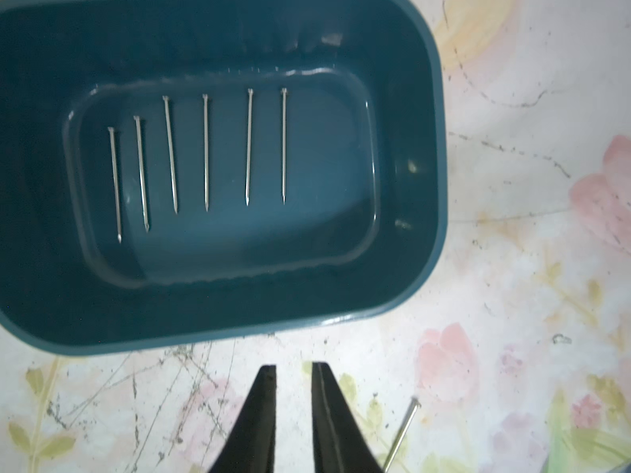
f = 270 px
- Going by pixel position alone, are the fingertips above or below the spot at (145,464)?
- above
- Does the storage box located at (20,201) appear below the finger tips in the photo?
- no
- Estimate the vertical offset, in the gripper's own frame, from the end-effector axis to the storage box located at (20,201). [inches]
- 1.3 inches up
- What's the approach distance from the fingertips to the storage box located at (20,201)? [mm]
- 81 millimetres
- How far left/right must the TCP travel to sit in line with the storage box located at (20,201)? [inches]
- 6.2 inches to the left
